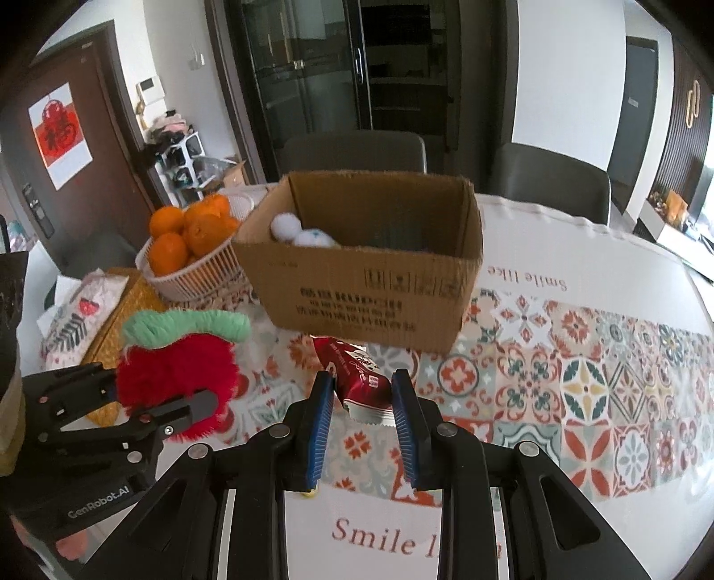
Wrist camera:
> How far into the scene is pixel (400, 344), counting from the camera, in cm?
31.1 cm
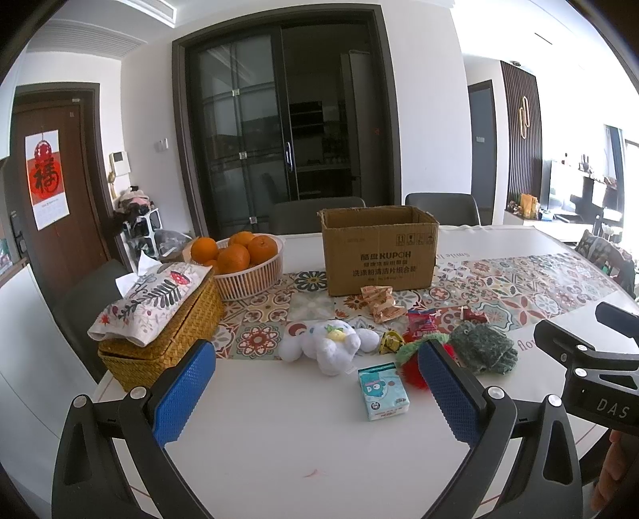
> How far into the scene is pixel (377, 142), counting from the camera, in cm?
161.7 cm
